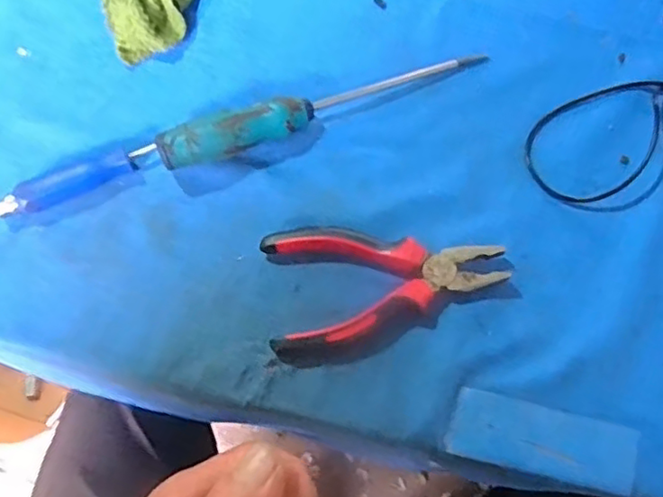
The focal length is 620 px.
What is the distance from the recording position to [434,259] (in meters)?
0.400

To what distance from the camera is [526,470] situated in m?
0.365

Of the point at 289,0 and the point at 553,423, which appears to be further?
the point at 289,0

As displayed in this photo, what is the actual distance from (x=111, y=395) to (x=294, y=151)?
0.676 ft

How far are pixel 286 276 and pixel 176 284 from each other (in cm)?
7.2

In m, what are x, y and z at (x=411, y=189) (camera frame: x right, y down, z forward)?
(0.057, -0.041, 0.438)

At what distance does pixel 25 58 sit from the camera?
485 millimetres

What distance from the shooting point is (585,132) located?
453 millimetres

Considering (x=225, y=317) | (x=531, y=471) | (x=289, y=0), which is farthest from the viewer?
(x=289, y=0)

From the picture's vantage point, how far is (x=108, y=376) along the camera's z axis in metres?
0.410

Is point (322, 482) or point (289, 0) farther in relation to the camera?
point (322, 482)

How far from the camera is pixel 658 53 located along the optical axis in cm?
47.4

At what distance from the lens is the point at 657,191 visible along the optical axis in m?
0.429

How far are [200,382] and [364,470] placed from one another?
0.636 m

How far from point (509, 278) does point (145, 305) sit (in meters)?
0.240

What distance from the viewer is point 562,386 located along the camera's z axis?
0.380 meters

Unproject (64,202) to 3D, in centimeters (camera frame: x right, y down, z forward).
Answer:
(-18.0, -3.1, 43.7)

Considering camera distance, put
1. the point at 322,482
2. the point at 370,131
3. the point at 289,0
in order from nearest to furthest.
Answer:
the point at 370,131
the point at 289,0
the point at 322,482

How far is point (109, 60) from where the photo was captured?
48.7cm

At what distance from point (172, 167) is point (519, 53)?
0.274m

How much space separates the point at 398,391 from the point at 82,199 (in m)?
0.249

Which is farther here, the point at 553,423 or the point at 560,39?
the point at 560,39

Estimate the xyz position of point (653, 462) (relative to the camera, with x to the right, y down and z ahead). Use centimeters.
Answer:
(19.8, 13.1, 36.0)
